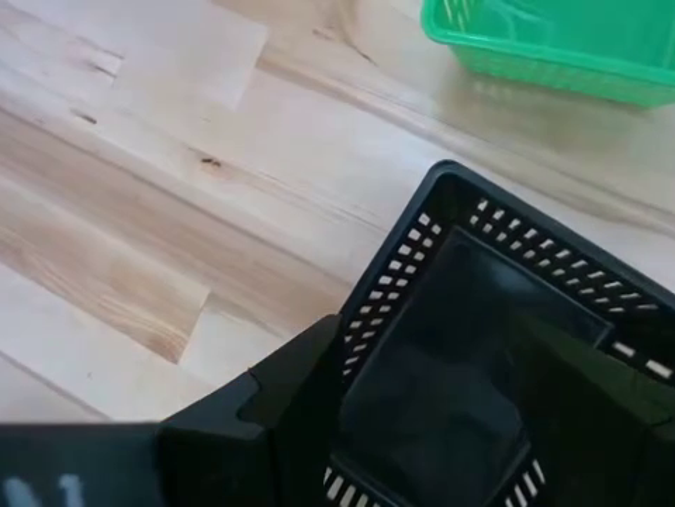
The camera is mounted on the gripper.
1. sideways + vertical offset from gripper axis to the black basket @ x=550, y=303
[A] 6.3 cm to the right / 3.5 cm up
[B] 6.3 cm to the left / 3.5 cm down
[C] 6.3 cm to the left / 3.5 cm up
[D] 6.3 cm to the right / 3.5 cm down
D
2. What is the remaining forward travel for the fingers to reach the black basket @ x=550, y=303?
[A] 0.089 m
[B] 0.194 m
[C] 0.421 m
A
